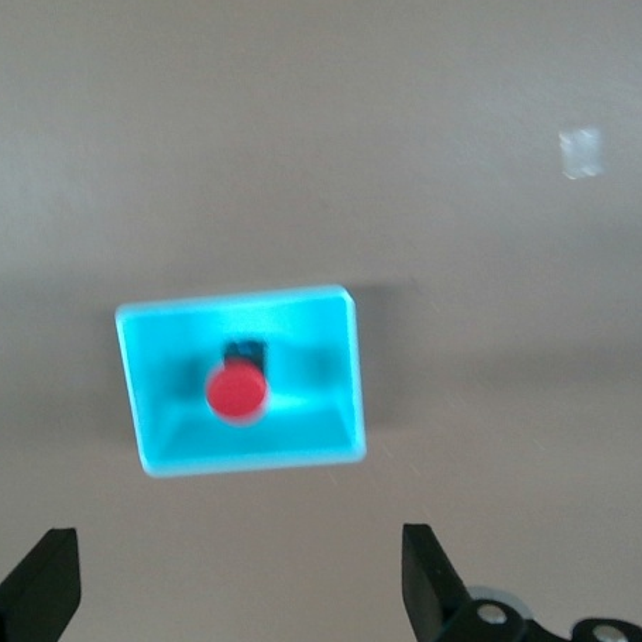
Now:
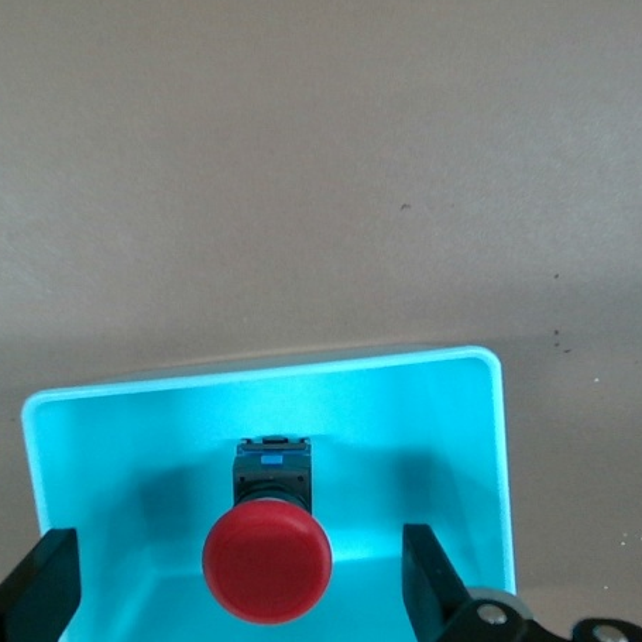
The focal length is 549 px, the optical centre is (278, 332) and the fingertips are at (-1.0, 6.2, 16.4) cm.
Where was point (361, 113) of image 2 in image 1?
[299, 145]
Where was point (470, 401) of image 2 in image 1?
[342, 320]
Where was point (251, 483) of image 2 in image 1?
[231, 358]
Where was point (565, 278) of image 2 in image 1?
[418, 248]
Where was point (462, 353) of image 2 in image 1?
[336, 294]
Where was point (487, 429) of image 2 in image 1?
[346, 338]
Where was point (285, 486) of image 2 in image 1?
[248, 359]
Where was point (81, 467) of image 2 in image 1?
[143, 353]
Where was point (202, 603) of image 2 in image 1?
[206, 426]
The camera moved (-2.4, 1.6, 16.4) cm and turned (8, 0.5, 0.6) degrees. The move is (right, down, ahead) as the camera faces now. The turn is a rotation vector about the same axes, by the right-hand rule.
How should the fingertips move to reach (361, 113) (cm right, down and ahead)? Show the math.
Same point in image 1: (299, 145)
Lens distortion: small
Without the rotation = (299, 145) rotated by (-8, -0.5, -0.6) degrees = (292, 227)
Shift in y = 227 − 113 = 114 px
Pixels from centre = 227 − 332 = -105 px
Depth = (focal length × move down − pixels from centre × move ahead) / shift = (549 × 1.6 − (-105) × 16.4) / 114 = (878.4 − (-1722)) / 114 = 2600.4 / 114 = 22.8 cm
Right of the camera = (x − centre x) × depth / focal length = (361 − 278) × 22.8 / 549 = 3.4 cm
Down from the camera = (y − centre y) × depth / focal length = (113 − 332) × 22.8 / 549 = -9.1 cm
From the fingertips = (right, down, depth) − fingertips = (3.4, -9.1, 22.8) − (-1.0, 6.2, 16.4) = (4.4, -15.3, 6.4) cm
Is that point where the fingertips would close? no
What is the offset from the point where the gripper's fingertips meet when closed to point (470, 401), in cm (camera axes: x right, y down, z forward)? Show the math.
Same point in image 1: (342, 320)
Lens distortion: small
Without the rotation = (342, 320) rotated by (-8, -0.5, -0.6) degrees = (338, 396)
Shift in x = 338 − 470 = -132 px
Pixels from centre = 338 − 278 = 60 px
Depth = (focal length × move right − pixels from centre × move ahead) / shift = (549 × (-2.4) − 60 × 16.4) / (-132) = (-1317.6 − 984) / (-132) = -2301.6 / (-132) = 17.4 cm
Right of the camera = (x − centre x) × depth / focal length = (470 − 278) × 17.4 / 549 = 6.1 cm
Down from the camera = (y − centre y) × depth / focal length = (401 − 332) × 17.4 / 549 = 2.2 cm
From the fingertips = (right, down, depth) − fingertips = (6.1, 2.2, 17.4) − (-1.0, 6.2, 16.4) = (7.1, -4.0, 1.0) cm
Is that point where the fingertips would close? no
